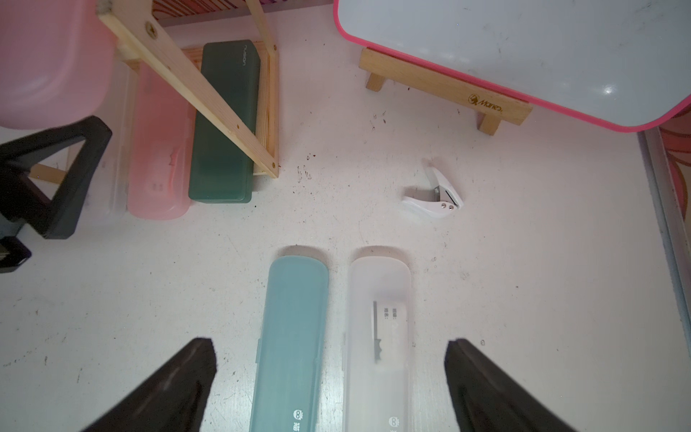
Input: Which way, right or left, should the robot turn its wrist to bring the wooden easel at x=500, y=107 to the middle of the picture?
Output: right
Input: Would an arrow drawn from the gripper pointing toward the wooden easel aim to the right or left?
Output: right
